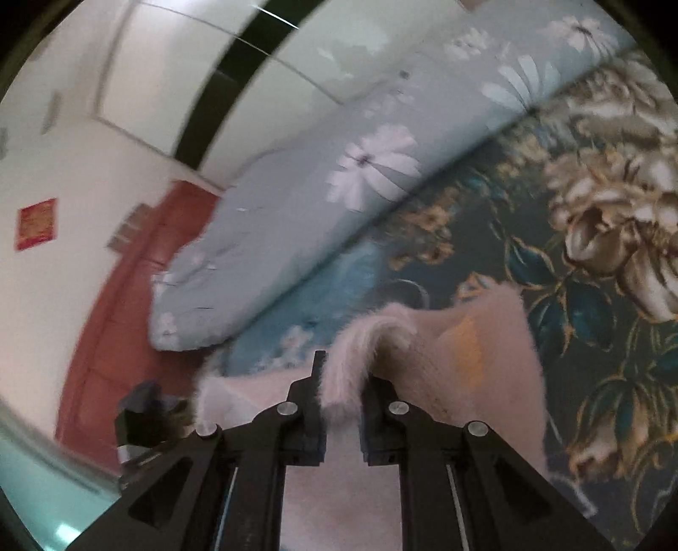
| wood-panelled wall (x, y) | Not in frame. |
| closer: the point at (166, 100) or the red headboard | The red headboard. |
